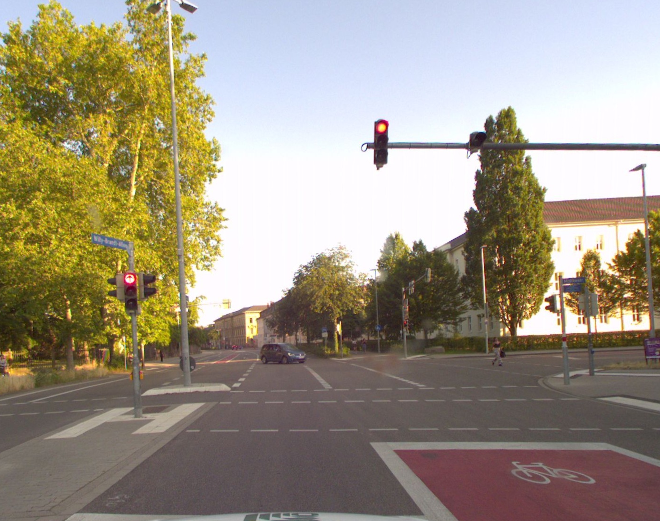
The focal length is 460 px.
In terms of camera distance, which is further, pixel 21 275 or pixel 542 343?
pixel 542 343

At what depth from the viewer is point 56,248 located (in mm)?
24106

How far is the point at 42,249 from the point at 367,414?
21.7 meters

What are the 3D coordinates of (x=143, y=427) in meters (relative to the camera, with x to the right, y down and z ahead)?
(-3.55, 3.08, 7.95)

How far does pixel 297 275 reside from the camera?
2081 inches

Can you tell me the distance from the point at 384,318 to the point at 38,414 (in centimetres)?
4011

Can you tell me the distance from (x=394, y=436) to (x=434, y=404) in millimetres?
4191

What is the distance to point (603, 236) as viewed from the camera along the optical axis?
57.3 meters

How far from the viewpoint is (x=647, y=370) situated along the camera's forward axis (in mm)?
19597

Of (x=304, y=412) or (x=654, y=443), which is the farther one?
(x=304, y=412)

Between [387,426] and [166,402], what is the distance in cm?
686

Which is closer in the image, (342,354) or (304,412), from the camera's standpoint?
(304,412)

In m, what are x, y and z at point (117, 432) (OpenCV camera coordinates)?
(-3.92, 3.08, 7.63)

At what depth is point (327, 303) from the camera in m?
42.6

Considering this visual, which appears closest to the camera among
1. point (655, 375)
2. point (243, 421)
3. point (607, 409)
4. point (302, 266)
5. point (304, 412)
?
point (243, 421)

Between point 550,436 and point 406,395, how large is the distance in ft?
18.8

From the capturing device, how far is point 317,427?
26.0 ft

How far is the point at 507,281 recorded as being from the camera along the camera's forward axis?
4113cm

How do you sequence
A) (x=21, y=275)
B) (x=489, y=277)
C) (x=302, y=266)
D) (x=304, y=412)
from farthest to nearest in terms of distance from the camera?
(x=302, y=266), (x=489, y=277), (x=21, y=275), (x=304, y=412)

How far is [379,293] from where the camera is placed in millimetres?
48893

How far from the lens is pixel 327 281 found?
137 feet

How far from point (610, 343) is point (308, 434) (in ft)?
128

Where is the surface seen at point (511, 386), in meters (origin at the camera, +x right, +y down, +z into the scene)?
(5.73, 4.04, 15.02)
